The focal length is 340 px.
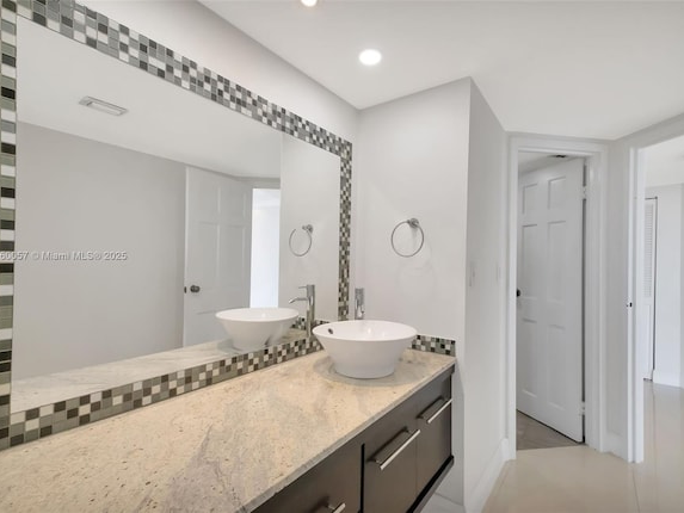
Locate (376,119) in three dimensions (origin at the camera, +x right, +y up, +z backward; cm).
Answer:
(21, 80, -200)

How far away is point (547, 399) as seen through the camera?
8.99 ft

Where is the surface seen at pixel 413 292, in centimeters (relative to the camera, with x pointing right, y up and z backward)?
(38, -19, -182)

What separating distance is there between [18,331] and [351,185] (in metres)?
1.53

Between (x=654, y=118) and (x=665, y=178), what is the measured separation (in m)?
1.85

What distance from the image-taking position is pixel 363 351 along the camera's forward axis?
51.7 inches

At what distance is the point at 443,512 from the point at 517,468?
33.3 inches

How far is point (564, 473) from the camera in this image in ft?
7.05

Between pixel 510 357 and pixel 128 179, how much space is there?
240 centimetres

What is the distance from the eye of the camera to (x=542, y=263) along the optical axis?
9.23ft

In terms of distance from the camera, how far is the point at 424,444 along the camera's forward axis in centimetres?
139

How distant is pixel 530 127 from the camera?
225 cm

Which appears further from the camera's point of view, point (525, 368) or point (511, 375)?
point (525, 368)

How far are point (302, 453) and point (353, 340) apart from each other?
509 millimetres

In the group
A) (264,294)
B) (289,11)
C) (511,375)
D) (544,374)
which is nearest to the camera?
(289,11)

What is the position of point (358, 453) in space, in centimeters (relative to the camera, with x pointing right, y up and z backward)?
(5, -59, -102)

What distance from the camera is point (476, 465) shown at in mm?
1837

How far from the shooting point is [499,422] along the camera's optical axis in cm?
225

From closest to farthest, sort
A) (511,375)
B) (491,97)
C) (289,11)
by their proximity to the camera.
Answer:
(289,11), (491,97), (511,375)

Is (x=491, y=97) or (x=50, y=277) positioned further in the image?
(x=491, y=97)

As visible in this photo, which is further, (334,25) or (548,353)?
(548,353)

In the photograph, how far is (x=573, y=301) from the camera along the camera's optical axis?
2563 millimetres

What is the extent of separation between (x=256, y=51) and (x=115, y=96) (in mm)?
628
